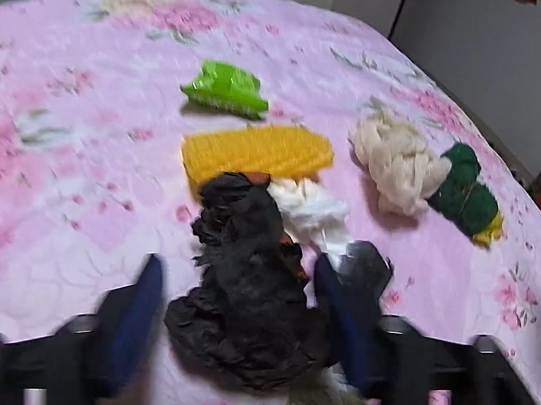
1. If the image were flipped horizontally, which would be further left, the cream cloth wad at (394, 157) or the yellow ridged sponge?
The cream cloth wad
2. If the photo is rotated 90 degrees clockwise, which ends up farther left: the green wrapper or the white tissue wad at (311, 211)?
The white tissue wad
